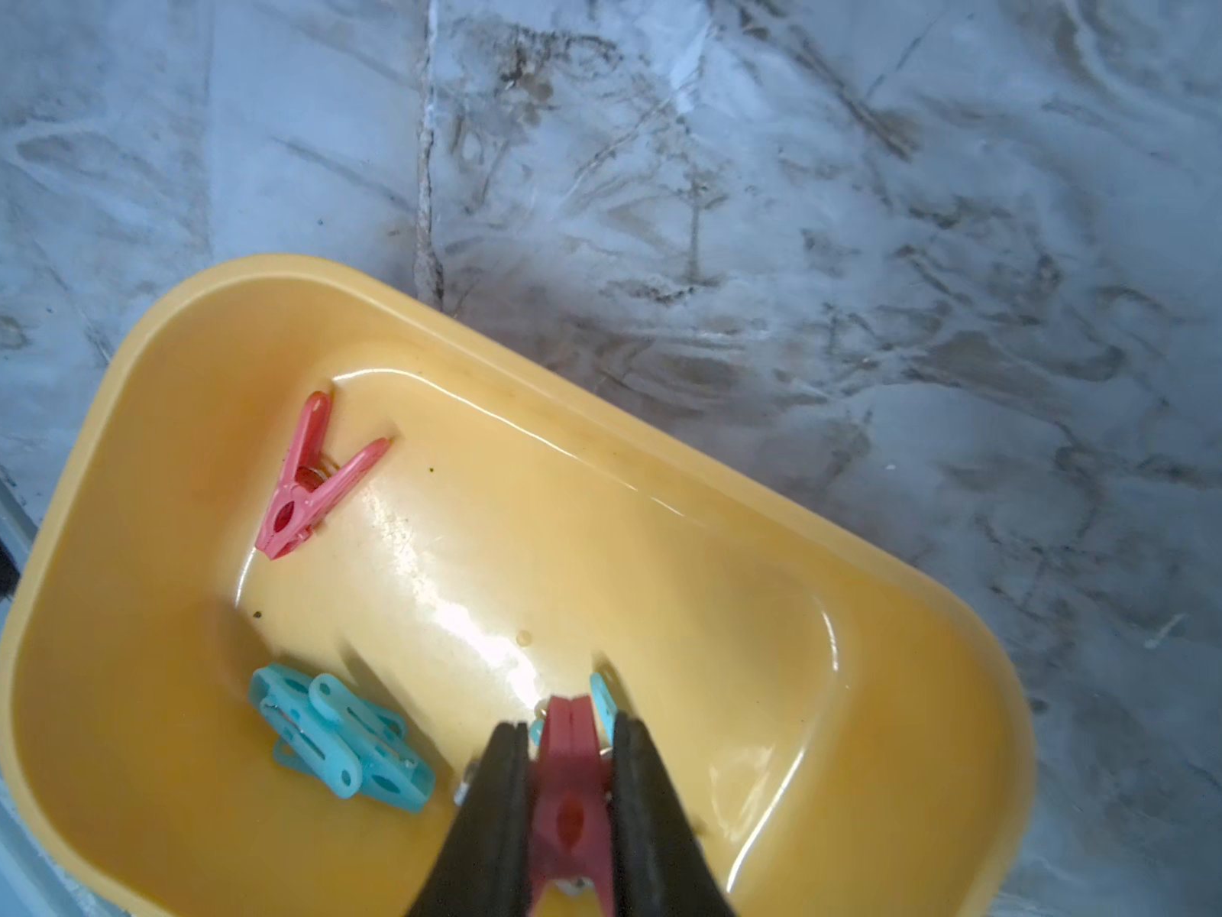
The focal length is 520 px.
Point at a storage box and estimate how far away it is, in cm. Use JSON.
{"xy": [88, 636], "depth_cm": 14.6}
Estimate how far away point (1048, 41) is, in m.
0.174
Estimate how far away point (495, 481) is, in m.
0.186
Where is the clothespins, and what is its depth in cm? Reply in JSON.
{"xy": [306, 494], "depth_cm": 17.7}
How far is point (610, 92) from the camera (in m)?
0.181
